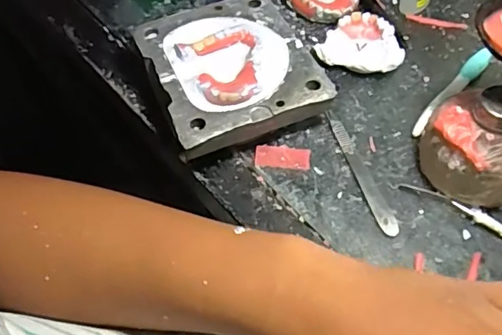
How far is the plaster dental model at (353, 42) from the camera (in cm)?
44.0
